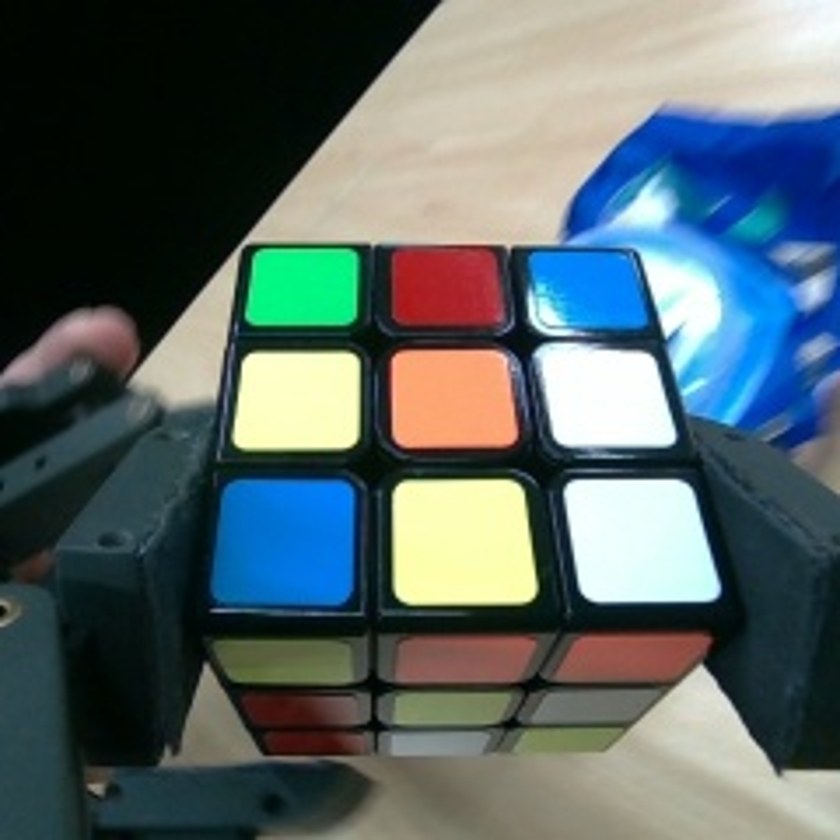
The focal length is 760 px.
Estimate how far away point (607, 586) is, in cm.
7.9
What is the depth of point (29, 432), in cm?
17.1
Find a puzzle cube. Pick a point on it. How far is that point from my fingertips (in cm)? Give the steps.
Where the fingertips would meet: pixel (439, 478), depth ~ 11.2 cm
Puzzle cube: pixel (467, 593), depth ~ 7.7 cm
Ahead = object depth - fingertip depth = 7.7 - 11.2 = -3.5 cm
Right of the fingertips ~ 0.0 cm
Down from the fingertips ~ 0.9 cm
Straight-line distance = sqrt(ahead**2 + right**2 + down**2) = sqrt((-3.5)**2 + 0.0**2 + 0.9**2) = 3.6 cm
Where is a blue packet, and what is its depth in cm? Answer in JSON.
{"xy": [743, 201], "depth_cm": 26.8}
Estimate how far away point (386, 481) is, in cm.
8.4
